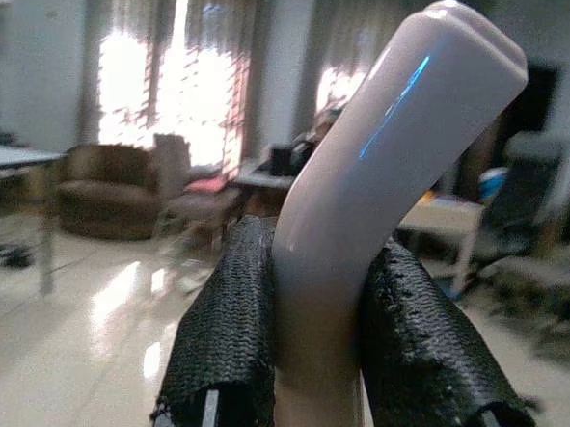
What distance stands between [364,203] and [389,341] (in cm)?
2.4

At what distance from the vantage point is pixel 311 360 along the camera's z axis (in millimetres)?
81

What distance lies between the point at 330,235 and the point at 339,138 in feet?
0.062

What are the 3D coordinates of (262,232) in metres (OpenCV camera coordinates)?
(-0.005, 0.004, 0.087)

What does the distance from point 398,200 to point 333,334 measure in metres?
0.029

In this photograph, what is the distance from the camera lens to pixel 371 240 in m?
0.074

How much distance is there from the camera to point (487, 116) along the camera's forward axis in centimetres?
7.2

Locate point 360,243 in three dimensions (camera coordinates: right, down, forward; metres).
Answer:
(0.014, 0.006, 0.074)

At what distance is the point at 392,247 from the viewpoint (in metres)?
0.082

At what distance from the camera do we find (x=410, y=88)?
70 millimetres

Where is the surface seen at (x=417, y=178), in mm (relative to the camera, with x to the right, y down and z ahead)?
(25, -6, 73)

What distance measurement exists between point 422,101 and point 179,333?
2.28 inches

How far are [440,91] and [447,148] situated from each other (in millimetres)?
11

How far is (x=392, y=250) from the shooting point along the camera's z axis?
3.17 inches

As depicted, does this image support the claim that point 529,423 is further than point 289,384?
No

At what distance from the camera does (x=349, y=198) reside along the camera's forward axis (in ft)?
0.237

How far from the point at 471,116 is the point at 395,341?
4.2cm

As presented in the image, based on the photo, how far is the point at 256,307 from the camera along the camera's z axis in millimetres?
64

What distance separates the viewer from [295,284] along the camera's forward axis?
0.252 ft
